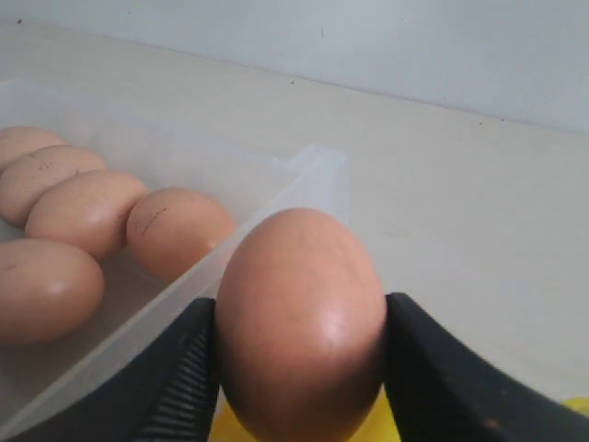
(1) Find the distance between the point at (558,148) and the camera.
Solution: Approx. 12.0 in.
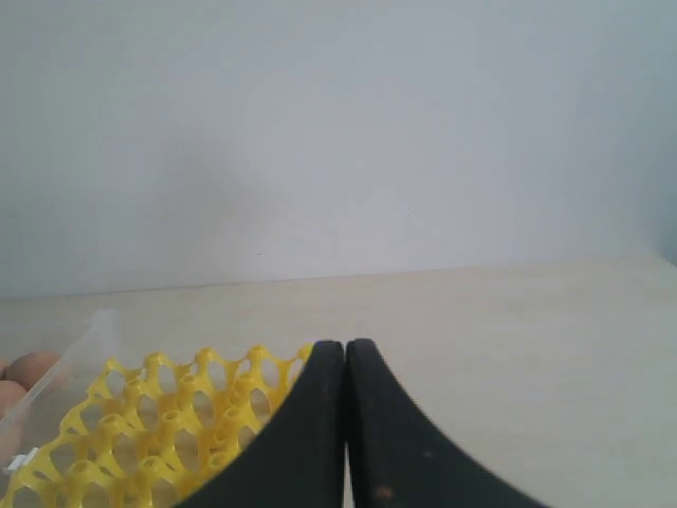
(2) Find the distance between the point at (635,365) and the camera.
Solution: Approx. 19.6 in.
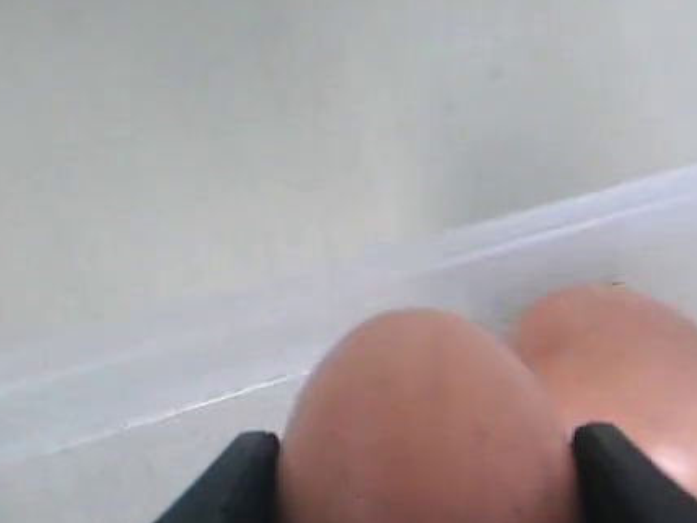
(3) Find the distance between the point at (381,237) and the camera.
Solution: Approx. 8.4 in.
